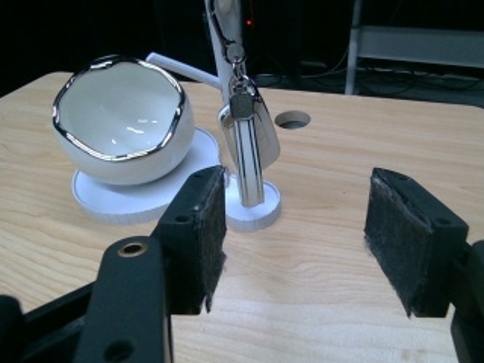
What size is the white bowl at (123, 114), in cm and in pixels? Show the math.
Physical size ≈ 12.6 cm
Edges: (90, 65), (158, 178)
Size in pixels = √((158 − 90)² + (178 − 65)²) = 132 px
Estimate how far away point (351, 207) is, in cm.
32.1
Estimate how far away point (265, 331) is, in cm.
23.7
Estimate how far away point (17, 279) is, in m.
0.29
